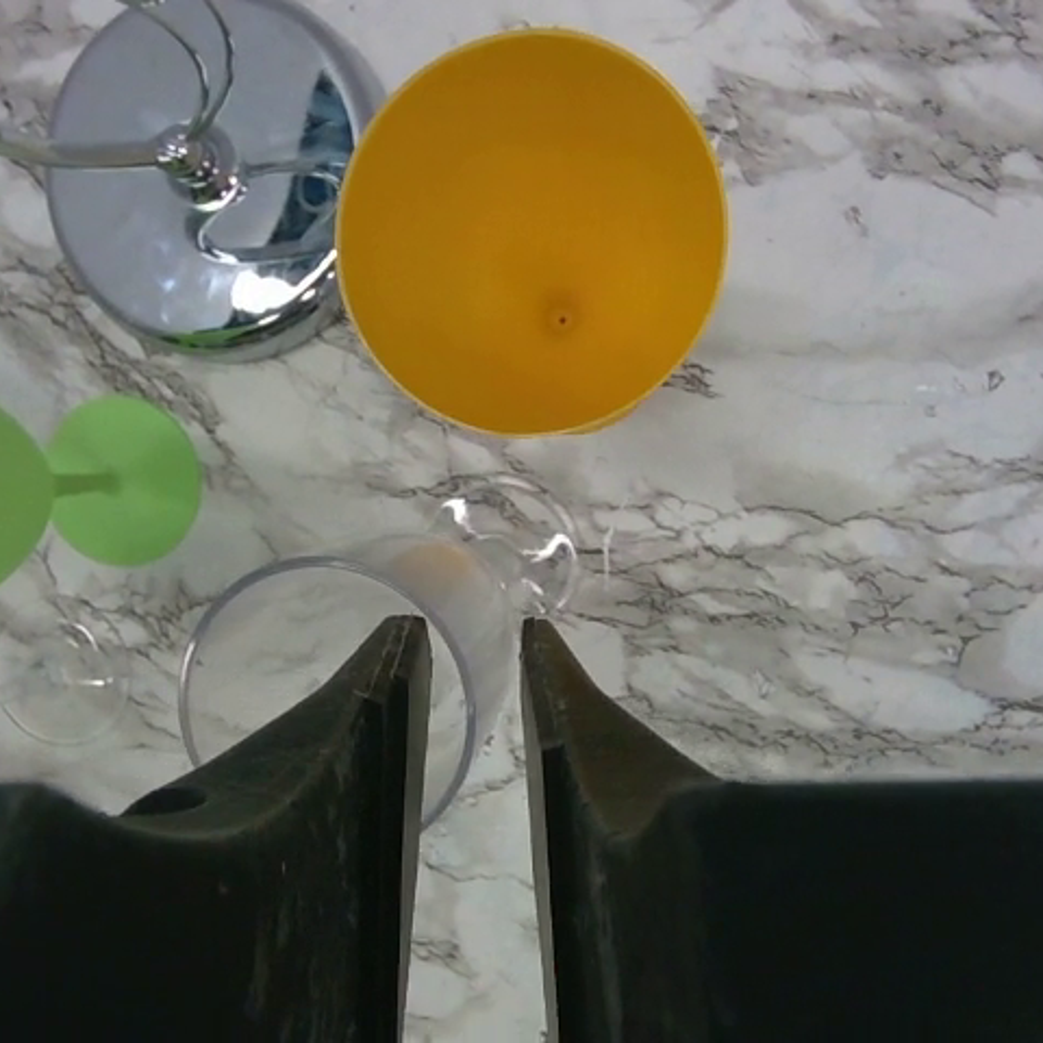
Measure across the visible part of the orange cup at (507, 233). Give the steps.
Actual span ~ 8.1 cm
Opposite edges: (340, 233), (729, 233)
Span in pixels = 729 - 340 = 389 px
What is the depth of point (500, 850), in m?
0.362
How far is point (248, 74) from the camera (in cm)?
32.6
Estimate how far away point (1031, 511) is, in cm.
32.1
